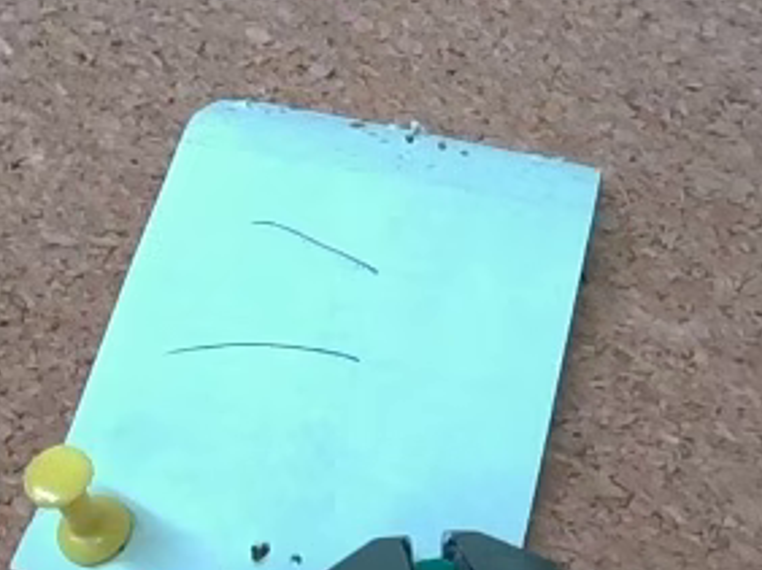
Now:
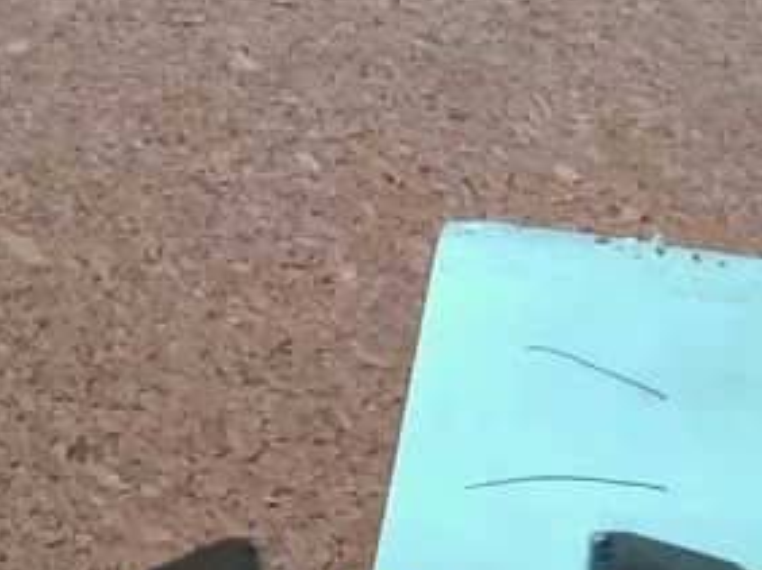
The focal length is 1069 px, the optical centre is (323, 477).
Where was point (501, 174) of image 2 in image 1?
[192, 42]
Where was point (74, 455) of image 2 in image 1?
out of view
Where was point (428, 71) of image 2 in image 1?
out of view
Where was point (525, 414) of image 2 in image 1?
[200, 277]
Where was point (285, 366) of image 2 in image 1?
out of view
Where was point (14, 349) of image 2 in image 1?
out of view
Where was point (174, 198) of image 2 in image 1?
out of view
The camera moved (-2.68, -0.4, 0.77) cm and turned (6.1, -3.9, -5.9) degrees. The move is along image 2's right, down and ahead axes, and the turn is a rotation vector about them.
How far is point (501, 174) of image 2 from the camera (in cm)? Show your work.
Match in image 1: (192, 42)
Lens distortion: small
Corrected for the turn = (192, 42) rotated by (-6.1, 3.9, 5.9) degrees = (306, 164)
Parallax in x = 306 − 501 = -195 px
Pixels from centre = 306 − 323 = -17 px
Depth = (focal length × move right − pixels from centre × move ahead) ÷ parallax = (1069 × (-2.68) − (-17) × 0.77) ÷ (-195) = (-2864.92 − (-13.09)) ÷ (-195) = -2851.83 ÷ (-195) = 14.6 cm
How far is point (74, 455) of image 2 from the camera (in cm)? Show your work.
Match in image 1: out of view, so can't triangulate
Depth ≈ 11.9 cm
